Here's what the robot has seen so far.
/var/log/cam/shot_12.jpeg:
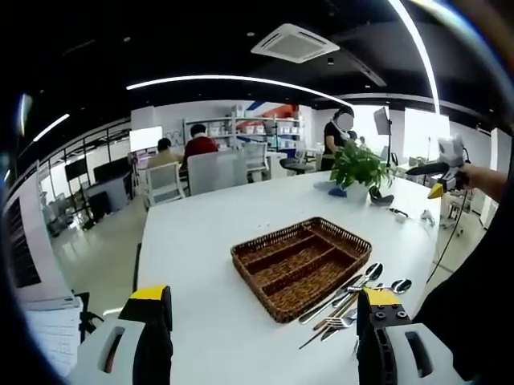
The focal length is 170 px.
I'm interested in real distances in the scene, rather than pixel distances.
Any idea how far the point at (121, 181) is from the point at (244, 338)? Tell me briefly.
They're about 449 centimetres apart.
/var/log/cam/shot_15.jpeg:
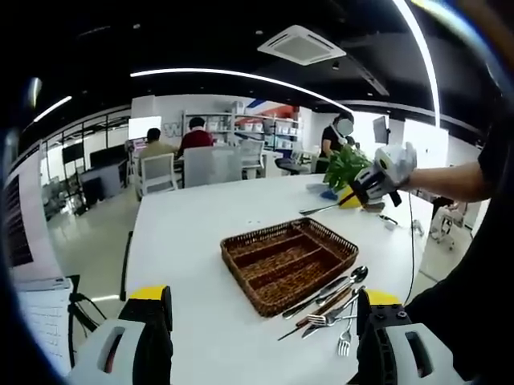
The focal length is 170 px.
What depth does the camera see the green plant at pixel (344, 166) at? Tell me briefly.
Maybe 82 centimetres.
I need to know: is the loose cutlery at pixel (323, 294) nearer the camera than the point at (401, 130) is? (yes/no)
Yes.
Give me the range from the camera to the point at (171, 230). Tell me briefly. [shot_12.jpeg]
The point at (171, 230) sits about 64 centimetres away.
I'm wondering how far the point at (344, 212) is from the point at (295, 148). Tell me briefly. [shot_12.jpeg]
Roughly 528 centimetres.
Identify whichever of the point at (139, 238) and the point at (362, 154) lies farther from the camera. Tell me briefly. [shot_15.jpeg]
The point at (362, 154) lies farther out.
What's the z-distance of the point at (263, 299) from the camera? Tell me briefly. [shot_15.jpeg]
About 34 centimetres.
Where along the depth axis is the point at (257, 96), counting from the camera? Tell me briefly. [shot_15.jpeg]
The camera is 499 centimetres from the point at (257, 96).
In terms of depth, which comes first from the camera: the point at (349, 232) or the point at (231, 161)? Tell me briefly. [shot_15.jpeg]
Closer: the point at (349, 232)
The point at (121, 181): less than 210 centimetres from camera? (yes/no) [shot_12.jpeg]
No.
